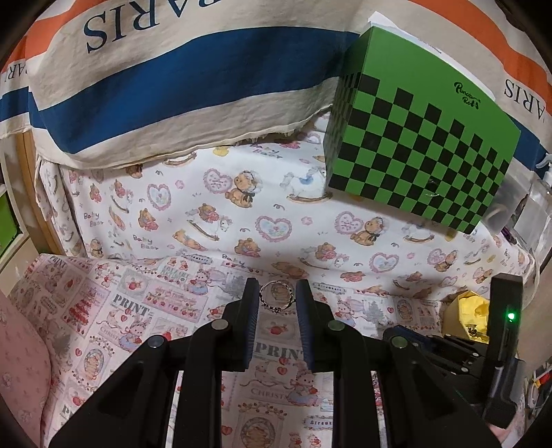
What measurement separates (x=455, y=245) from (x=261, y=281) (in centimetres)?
25.1

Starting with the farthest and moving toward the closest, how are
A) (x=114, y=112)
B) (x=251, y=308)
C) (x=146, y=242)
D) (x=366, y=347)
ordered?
1. (x=146, y=242)
2. (x=114, y=112)
3. (x=251, y=308)
4. (x=366, y=347)

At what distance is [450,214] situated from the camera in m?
0.149

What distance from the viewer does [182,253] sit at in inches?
10.33

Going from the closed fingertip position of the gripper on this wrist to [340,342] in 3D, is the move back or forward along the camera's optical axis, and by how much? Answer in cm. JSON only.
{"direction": "back", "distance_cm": 6.2}

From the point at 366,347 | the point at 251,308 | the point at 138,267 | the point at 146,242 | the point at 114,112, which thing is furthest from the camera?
the point at 146,242

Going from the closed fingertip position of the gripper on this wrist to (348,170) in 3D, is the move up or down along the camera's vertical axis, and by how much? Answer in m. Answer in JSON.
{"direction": "up", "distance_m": 0.080}

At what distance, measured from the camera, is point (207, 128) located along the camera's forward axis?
0.544 ft

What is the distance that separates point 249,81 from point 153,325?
247mm

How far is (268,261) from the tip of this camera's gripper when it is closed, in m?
0.115

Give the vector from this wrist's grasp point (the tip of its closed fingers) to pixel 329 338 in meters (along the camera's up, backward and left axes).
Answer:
(-0.008, 0.057, -0.022)

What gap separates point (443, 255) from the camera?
20.1 cm

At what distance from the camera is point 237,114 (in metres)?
0.165

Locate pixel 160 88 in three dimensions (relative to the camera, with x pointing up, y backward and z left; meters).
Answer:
(0.114, -0.125, 0.092)

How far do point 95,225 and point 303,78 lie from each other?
0.364 m

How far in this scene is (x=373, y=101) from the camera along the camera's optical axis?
0.112 meters

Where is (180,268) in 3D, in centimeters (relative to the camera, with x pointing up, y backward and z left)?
(-4.9, -24.4, 11.7)

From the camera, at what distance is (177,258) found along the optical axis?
0.254 m

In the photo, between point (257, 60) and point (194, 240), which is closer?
point (257, 60)

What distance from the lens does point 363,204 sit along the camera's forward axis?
0.184 meters

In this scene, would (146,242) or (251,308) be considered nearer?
(251,308)

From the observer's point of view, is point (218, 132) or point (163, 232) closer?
point (218, 132)

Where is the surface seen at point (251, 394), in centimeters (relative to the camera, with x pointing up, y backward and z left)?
(-14.1, -14.2, 2.0)

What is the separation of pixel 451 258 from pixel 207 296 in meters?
0.306

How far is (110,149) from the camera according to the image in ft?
0.496

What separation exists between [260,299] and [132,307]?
0.493 feet
